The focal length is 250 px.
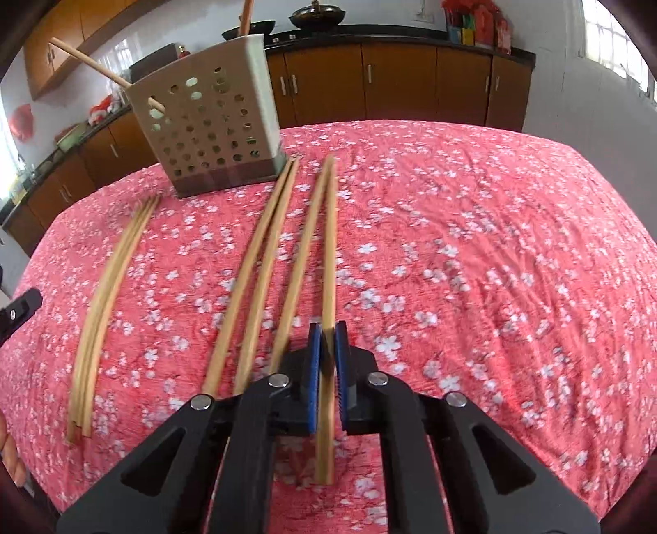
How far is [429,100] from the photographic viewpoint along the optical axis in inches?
42.43

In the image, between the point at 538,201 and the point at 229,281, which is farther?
the point at 538,201

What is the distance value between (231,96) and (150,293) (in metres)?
0.16

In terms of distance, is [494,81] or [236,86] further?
[494,81]

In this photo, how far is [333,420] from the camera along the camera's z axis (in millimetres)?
97

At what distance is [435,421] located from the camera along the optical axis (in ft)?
0.21

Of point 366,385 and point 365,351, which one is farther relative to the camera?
point 365,351

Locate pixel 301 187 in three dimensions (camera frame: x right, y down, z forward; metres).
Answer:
(-0.023, -0.068, 0.212)

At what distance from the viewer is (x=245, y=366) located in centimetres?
11.5

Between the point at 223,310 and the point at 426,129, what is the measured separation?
31.8 centimetres

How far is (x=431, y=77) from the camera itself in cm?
96.4

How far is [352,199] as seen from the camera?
19.4 cm

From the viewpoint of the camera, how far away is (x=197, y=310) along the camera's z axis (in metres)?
0.14

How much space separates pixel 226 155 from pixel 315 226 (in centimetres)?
11.4

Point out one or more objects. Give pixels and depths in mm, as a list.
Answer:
- single wooden chopstick [329, 263]: 152 mm
- utensil holder [205, 136]: 183 mm

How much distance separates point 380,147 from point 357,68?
42.65 inches

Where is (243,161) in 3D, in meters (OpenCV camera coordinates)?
(-0.078, -0.096, 0.209)

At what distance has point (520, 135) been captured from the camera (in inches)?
11.39
